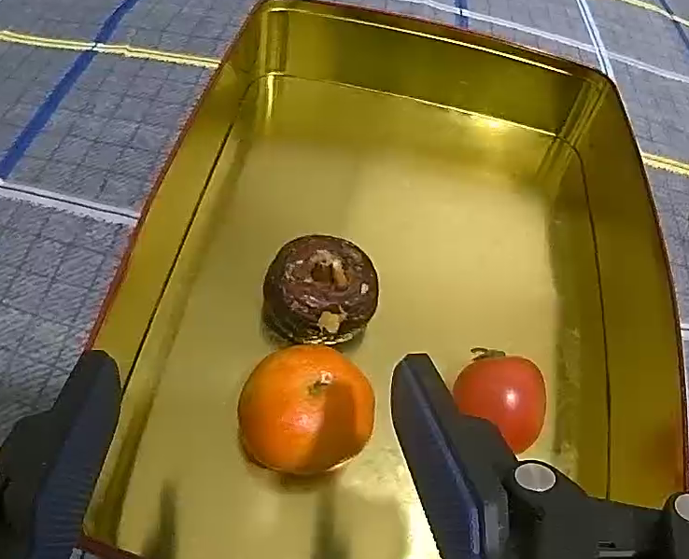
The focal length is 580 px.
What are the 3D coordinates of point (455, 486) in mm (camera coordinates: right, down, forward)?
(18, 32, 84)

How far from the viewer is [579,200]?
0.263 meters

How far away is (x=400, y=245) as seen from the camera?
23.3cm

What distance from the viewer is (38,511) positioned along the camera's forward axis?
0.220 ft

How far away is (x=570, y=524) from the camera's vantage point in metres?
0.072

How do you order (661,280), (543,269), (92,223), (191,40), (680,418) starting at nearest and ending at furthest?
(680,418) < (661,280) < (92,223) < (543,269) < (191,40)

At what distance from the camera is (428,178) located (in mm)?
256

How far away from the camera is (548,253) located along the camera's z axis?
24.3cm

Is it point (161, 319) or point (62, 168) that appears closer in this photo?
point (161, 319)

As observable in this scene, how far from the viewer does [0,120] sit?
0.786 ft

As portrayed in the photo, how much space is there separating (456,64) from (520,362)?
15.0 cm

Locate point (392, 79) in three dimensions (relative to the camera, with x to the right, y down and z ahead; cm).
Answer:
(2.5, -9.6, 26.7)

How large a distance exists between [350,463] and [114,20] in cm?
27.8

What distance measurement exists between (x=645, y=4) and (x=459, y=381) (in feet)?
1.391

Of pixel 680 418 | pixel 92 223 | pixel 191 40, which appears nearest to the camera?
pixel 680 418

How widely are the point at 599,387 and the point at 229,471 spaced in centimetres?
14.3

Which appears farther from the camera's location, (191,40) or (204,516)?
(191,40)

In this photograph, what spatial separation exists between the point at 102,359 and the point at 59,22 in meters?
0.281

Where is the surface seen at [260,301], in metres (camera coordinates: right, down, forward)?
(-0.031, 0.008, 0.210)

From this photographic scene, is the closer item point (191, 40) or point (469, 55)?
point (469, 55)

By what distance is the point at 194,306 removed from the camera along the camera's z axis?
203mm

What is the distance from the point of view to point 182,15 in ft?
0.997

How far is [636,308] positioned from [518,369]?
6.5 cm
